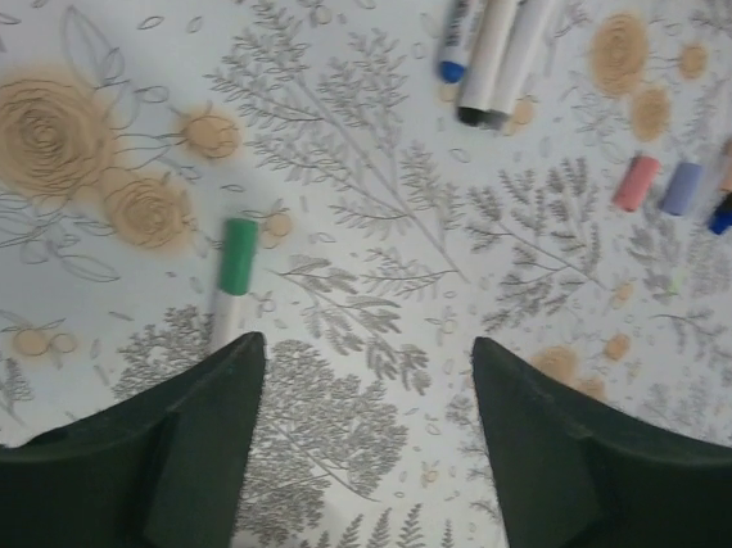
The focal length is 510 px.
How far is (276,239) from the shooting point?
21.9 centimetres

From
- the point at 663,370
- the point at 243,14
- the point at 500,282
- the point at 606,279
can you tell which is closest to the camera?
the point at 243,14

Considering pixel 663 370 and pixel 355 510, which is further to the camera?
pixel 663 370

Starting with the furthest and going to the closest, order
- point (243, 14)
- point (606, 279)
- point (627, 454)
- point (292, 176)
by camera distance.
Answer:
1. point (606, 279)
2. point (292, 176)
3. point (243, 14)
4. point (627, 454)

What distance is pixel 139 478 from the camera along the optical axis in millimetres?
71

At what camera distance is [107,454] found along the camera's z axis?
0.064 metres

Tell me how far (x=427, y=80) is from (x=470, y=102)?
22mm

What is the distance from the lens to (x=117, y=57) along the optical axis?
18.1 cm

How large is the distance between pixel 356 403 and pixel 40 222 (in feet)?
0.526

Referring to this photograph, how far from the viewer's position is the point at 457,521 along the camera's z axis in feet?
1.017

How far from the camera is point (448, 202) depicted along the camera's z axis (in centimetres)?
24.6

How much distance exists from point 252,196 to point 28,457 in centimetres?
16.2

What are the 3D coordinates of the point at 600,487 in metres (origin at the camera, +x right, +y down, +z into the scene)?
(0.032, 0.029, 0.066)

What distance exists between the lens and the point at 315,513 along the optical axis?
10.49 inches

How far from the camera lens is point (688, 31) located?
27.3 cm

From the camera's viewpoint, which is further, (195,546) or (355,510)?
(355,510)

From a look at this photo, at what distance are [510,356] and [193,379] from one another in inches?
2.91

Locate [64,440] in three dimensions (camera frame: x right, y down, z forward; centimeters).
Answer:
(-4.4, 2.4, 7.3)

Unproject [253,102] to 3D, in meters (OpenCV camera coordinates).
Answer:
(-0.044, -0.068, 0.201)

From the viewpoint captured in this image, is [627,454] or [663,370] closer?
[627,454]

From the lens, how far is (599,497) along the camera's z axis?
66mm

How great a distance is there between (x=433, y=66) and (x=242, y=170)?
0.096 metres

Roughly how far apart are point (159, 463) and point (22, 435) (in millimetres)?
168
